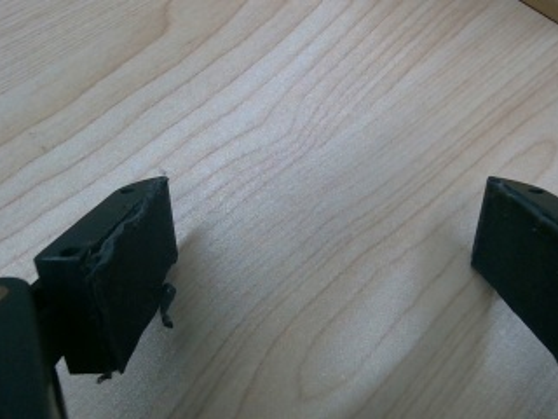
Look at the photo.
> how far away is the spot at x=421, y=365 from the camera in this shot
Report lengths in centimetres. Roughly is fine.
9 centimetres.
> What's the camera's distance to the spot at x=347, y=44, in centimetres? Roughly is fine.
13 centimetres.
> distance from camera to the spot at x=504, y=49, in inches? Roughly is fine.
5 inches.
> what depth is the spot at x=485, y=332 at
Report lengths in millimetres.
90 millimetres.
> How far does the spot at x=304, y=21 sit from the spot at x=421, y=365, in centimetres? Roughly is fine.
12 centimetres.
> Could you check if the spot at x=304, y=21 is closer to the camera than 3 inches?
Nope.
